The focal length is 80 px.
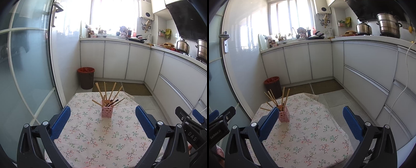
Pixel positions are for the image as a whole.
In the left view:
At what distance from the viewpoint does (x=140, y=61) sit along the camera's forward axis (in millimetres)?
1248

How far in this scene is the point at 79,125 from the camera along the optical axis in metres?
0.44

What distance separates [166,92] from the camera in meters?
0.77

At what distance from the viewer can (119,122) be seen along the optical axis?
469 mm

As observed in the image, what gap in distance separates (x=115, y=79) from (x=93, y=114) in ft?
3.39

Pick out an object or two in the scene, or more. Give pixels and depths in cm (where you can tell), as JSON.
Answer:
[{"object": "pink holder", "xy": [106, 112], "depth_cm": 48.4}, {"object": "chopsticks", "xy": [112, 92]}, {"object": "desk", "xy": [90, 135], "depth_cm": 38.0}]

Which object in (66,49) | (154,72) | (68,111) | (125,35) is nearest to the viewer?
(68,111)

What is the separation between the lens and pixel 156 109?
89.1cm

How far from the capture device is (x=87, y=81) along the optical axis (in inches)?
46.32

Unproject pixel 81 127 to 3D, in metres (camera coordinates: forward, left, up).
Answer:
(0.424, 0.135, -0.260)

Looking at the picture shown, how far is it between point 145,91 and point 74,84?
1.17m

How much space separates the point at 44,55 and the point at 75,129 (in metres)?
0.46

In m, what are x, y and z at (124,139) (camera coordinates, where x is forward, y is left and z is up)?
(0.360, -0.118, -0.312)

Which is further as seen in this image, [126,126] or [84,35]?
[84,35]

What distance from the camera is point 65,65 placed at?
787 mm

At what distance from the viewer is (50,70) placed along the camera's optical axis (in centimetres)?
39.3

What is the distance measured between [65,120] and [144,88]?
1.51 metres

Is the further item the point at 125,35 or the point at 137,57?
the point at 125,35
